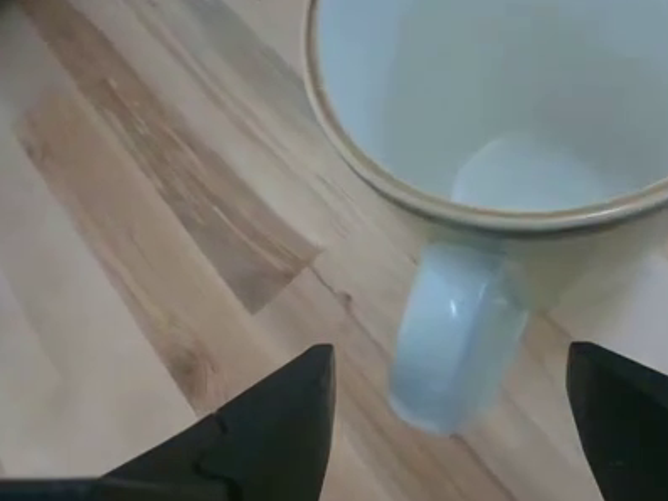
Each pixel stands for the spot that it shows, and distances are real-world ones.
range the spot at pixel [63, 254] to the spot at pixel [175, 160]: 0.073 m.
the spot at pixel [199, 184]–the spot at pixel [451, 363] distance: 0.191 m.
the spot at pixel [490, 143] camera depth: 0.212 m.
